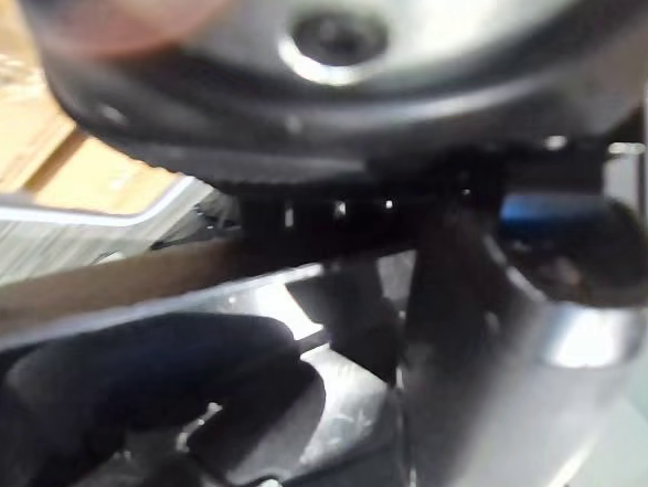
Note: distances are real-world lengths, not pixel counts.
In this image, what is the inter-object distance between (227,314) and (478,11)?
73mm

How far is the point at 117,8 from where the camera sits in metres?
0.04

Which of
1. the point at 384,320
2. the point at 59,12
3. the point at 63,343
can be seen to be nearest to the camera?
the point at 59,12

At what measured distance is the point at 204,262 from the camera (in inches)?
2.88

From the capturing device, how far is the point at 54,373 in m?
0.07

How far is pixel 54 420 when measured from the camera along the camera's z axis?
0.07 metres

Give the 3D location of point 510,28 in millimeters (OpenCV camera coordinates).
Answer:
(22, -25, 40)

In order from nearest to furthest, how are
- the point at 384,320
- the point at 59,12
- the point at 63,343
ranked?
the point at 59,12, the point at 63,343, the point at 384,320

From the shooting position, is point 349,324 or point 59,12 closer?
point 59,12

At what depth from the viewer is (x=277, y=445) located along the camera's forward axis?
0.07m

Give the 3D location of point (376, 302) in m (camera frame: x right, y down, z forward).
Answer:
(0.015, 0.016, 0.089)

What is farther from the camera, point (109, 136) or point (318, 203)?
point (318, 203)

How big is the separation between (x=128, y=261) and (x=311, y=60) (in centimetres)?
5.9

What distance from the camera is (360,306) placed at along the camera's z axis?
88 mm

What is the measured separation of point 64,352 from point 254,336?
3.9cm

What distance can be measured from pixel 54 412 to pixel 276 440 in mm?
47

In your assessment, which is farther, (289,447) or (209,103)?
(289,447)

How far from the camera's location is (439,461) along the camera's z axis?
0.193ft

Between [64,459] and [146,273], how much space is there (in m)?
0.05

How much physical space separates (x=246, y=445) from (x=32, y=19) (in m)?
0.08

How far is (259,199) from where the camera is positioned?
0.248 feet

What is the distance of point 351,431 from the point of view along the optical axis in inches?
4.18

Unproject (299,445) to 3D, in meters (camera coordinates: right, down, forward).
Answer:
(-0.006, 0.051, 0.080)
